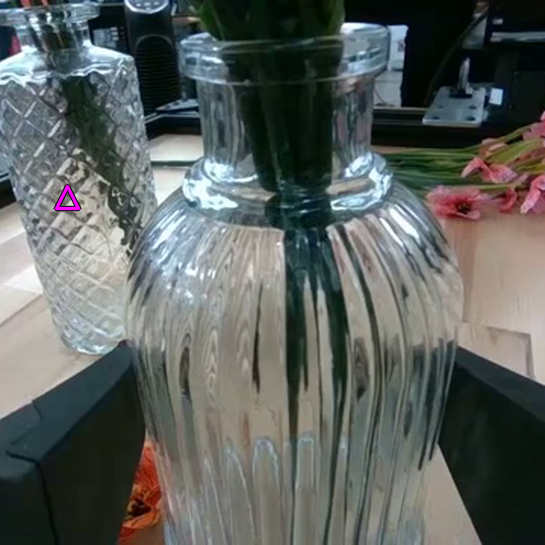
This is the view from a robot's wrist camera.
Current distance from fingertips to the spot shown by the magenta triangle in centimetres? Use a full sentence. The straight-line distance between the gripper tips and the spot shown by the magenta triangle is 11.7 centimeters.
